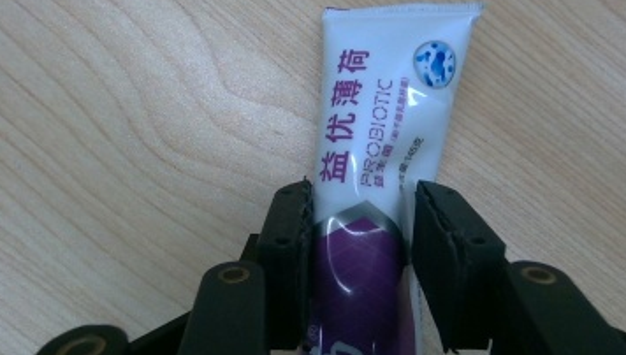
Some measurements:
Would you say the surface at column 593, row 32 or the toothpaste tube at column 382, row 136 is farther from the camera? surface at column 593, row 32
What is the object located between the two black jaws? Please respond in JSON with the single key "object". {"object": "toothpaste tube"}
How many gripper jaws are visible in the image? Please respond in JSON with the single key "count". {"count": 2}
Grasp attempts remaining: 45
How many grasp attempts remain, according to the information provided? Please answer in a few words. 45 grasp attempts
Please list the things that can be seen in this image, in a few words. Toothpaste tube, black gripper jaws, wood-grain surface
